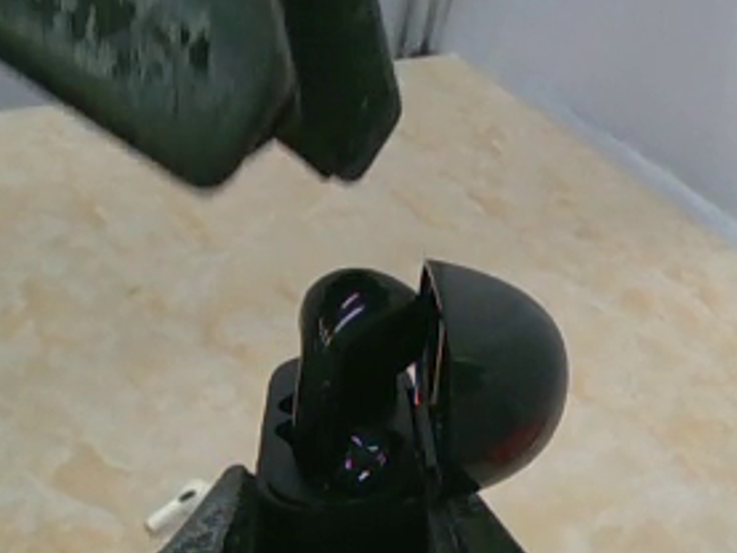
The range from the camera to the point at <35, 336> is 51.1 centimetres.
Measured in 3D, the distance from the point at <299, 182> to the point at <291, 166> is 2.0 centimetres.
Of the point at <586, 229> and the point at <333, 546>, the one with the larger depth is the point at <586, 229>.
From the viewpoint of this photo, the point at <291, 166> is 69.0 centimetres away.
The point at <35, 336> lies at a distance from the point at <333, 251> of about 18.2 centimetres.
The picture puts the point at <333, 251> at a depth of 61.5 centimetres.
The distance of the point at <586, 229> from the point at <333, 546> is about 59.0 centimetres.
